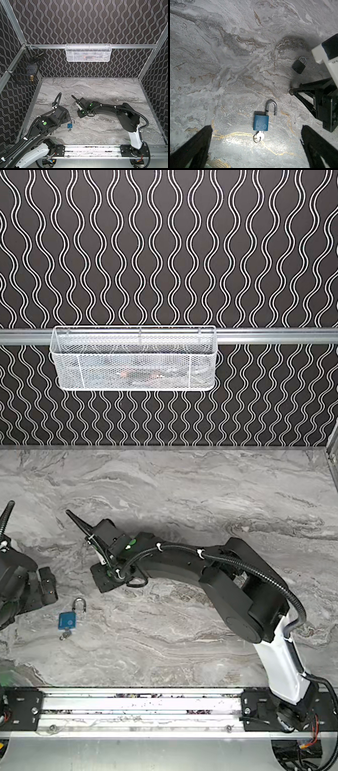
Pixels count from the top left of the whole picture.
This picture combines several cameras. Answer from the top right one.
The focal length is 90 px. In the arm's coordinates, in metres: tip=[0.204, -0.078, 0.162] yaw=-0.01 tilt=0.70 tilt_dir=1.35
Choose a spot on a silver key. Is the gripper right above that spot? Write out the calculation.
Silver key: pixel (260, 135)
Where the gripper would land: (245, 113)
Offset right in the image ≈ 0.040 m
Offset up in the image ≈ -0.053 m
Image right, in the arm's axes = (cos(yaw), sin(yaw)) = (cos(-0.01), sin(-0.01)) = (1.000, -0.010)
Image up, in the arm's axes = (-sin(yaw), cos(yaw)) = (0.010, 1.000)
Move = offset right × image right + offset up × image up = 0.040 × (1.000, -0.010) + (-0.053) × (0.010, 1.000) = (0.039, -0.053) m
Goal = tip + move = (0.204, -0.078) + (0.039, -0.053) = (0.243, -0.131) m
Length of the move = √(0.039² + (-0.053)²) = 0.066 m
Lined up (within 0.02 m)? 0.066 ≥ 0.02, so no
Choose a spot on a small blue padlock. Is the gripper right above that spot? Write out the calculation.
Small blue padlock: pixel (260, 122)
Where the gripper would land: (245, 113)
Offset right in the image ≈ 0.038 m
Offset up in the image ≈ -0.020 m
Image right, in the arm's axes = (cos(yaw), sin(yaw)) = (cos(-0.01), sin(-0.01)) = (1.000, -0.010)
Image up, in the arm's axes = (-sin(yaw), cos(yaw)) = (0.010, 1.000)
Move = offset right × image right + offset up × image up = 0.038 × (1.000, -0.010) + (-0.020) × (0.010, 1.000) = (0.038, -0.020) m
Goal = tip + move = (0.204, -0.078) + (0.038, -0.020) = (0.242, -0.098) m
Length of the move = √(0.038² + (-0.020)²) = 0.043 m
Lined up (within 0.02 m)? 0.043 ≥ 0.02, so no
